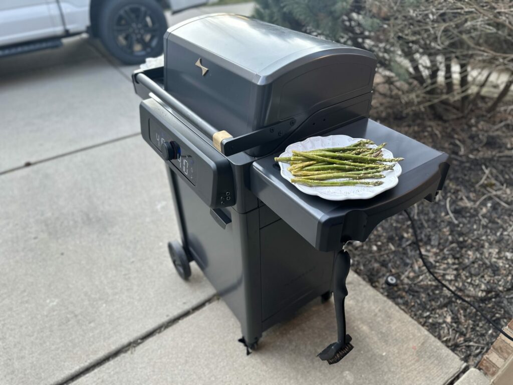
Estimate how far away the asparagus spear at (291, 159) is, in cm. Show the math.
Edges: (274, 160), (308, 158)
True span ≈ 10.0 cm
Apparent span = sqrt((308 - 274)^2 + (160 - 158)^2) = 34 px
Focal length ≈ 390 px
Distance from the camera = focal length * true span / apparent span = 390 * 10.0 / 34 = 114.7 cm
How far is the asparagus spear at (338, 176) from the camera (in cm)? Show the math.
Edges: (294, 177), (384, 175)
True span ≈ 25.2 cm
Apparent span = sqrt((384 - 294)^2 + (177 - 175)^2) = 90 px
Distance from the camera = focal length * true span / apparent span = 390 * 25.2 / 90 = 109.2 cm
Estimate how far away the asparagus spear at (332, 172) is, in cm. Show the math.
Edges: (291, 174), (381, 172)
True span ≈ 25.0 cm
Apparent span = sqrt((381 - 291)^2 + (174 - 172)^2) = 90 px
Distance from the camera = focal length * true span / apparent span = 390 * 25.0 / 90 = 108.3 cm
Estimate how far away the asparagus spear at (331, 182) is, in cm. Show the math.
Edges: (291, 181), (382, 184)
True span ≈ 25.0 cm
Apparent span = sqrt((382 - 291)^2 + (184 - 181)^2) = 91 px
Distance from the camera = focal length * true span / apparent span = 390 * 25.0 / 91 = 107.1 cm
